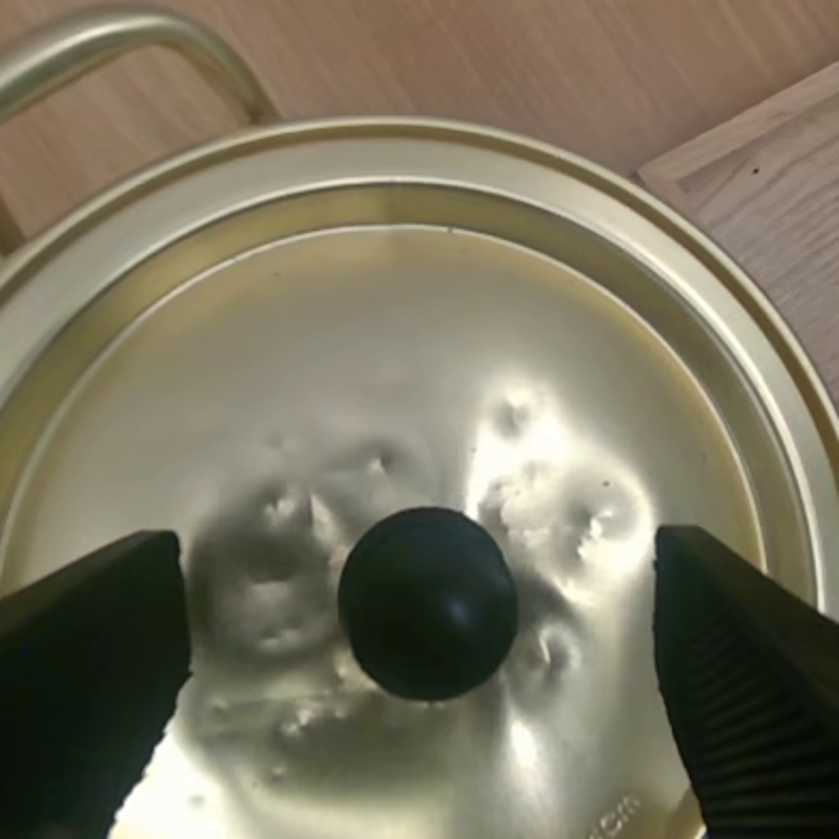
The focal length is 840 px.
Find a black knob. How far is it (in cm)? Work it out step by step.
Pixel: (424, 600)
Edge pixels: (428, 508), (428, 700)
Apparent span = 700 - 508 = 192 px
True span ≈ 2.6 cm
Distance from the camera = focal length * true span / apparent span = 840 * 2.6 / 192 = 11.4 cm
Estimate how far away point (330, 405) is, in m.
0.143
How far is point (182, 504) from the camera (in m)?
0.136
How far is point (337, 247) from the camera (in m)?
0.153
